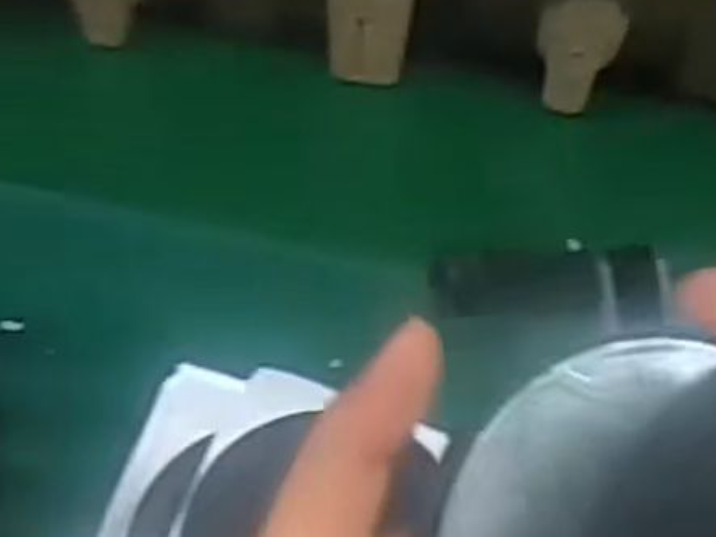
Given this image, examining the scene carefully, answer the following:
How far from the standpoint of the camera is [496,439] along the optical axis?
24.1 centimetres

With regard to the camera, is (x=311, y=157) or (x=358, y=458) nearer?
(x=358, y=458)

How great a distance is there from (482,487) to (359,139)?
0.416 m

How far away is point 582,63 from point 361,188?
14.9 centimetres

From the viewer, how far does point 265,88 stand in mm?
621

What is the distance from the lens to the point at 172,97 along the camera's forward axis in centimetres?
60.1

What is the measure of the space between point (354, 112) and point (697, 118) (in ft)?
0.572

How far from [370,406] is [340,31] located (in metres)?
0.354

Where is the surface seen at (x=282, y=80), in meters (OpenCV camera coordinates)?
(-0.040, -0.099, 0.622)

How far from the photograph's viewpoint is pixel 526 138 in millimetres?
640

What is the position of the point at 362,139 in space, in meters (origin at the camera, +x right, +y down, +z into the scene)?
(0.003, -0.069, 0.640)

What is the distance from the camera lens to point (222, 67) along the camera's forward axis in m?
0.609

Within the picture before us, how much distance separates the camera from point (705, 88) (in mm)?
584

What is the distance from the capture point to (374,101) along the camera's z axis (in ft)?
2.082

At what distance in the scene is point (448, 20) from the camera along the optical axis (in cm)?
57.1

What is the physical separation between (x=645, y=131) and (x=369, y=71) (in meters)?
0.153

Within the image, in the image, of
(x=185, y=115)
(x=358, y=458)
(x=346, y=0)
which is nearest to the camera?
(x=358, y=458)

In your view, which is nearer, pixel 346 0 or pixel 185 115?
pixel 346 0

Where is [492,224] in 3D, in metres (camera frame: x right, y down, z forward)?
(0.072, -0.024, 0.650)

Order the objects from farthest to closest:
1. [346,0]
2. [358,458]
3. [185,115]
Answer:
[185,115]
[346,0]
[358,458]

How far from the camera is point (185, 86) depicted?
0.603 meters

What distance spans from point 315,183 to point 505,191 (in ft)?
0.333
